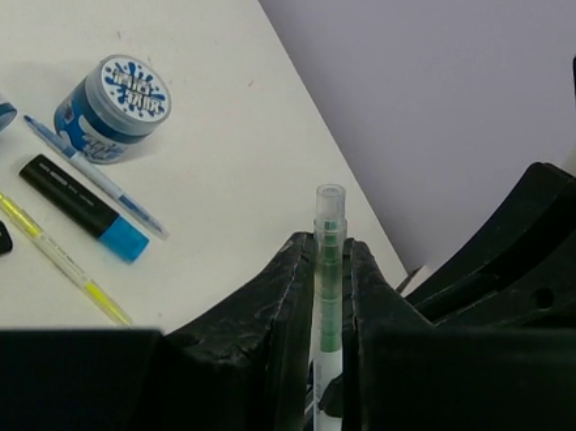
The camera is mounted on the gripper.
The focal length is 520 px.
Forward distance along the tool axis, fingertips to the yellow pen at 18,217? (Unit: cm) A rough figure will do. Approx. 13 cm.
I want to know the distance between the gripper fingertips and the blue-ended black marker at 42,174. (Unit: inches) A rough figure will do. 12 in.
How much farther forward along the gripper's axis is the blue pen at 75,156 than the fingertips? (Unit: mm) About 196 mm.
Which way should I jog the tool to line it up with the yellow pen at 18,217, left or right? Hmm, left.
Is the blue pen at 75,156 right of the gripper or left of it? Going by the photo, left.
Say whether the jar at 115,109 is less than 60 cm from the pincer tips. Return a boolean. True
